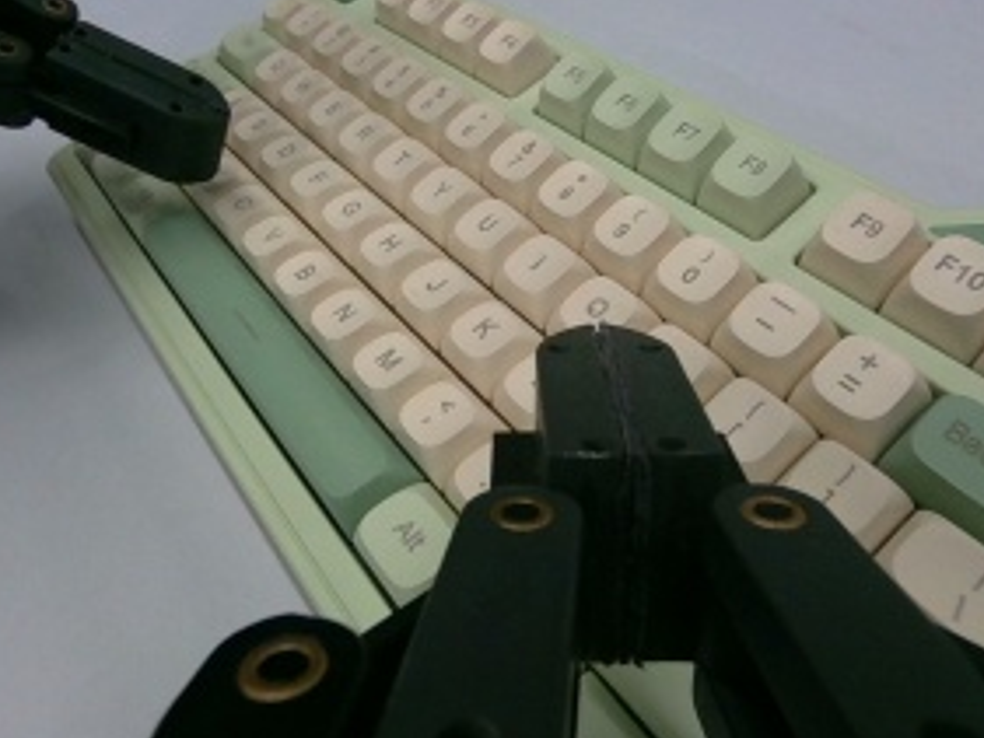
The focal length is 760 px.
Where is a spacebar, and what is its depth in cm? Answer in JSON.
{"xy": [355, 466], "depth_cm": 14.5}
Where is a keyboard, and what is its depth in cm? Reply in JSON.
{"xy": [484, 190], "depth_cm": 18.5}
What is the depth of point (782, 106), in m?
0.230
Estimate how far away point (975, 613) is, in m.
0.106
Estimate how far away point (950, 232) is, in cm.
14.8
